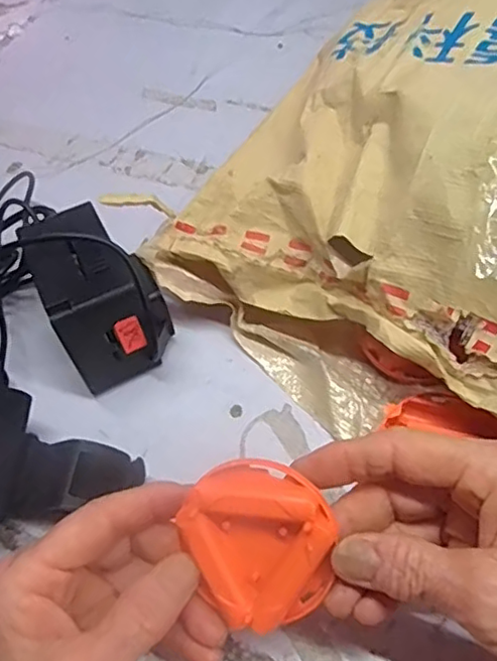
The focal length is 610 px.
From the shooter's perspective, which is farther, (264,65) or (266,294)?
(264,65)

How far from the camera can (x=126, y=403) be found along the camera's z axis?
34.7 centimetres

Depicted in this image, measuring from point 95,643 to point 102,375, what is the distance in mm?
150

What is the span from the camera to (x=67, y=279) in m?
0.311

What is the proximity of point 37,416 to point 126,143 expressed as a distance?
0.237 metres

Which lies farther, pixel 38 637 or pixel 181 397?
pixel 181 397

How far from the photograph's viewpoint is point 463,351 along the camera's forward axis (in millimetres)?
278

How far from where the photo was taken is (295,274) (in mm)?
331

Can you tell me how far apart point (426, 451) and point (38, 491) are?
0.192 meters

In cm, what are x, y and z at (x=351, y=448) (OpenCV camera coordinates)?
(3.9, 4.5, 23.0)

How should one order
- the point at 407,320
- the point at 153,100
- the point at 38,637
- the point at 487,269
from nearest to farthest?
the point at 38,637 < the point at 487,269 < the point at 407,320 < the point at 153,100

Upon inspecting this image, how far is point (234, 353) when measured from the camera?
1.166 feet

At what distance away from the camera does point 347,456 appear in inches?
9.05

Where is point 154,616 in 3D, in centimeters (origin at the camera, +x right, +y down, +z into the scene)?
(-3.5, 10.7, 23.0)

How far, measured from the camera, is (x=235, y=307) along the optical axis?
0.353 metres

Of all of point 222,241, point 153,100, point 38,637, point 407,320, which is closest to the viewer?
point 38,637

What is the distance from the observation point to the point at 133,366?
13.50 inches

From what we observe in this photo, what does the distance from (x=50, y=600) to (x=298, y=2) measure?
1.834ft

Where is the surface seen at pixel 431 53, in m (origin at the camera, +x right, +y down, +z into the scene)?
(0.095, -0.144, 0.314)

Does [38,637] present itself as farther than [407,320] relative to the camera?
No

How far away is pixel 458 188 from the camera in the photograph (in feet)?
0.885

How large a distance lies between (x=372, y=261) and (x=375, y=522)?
0.123 meters

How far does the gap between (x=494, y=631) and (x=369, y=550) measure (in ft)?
0.158
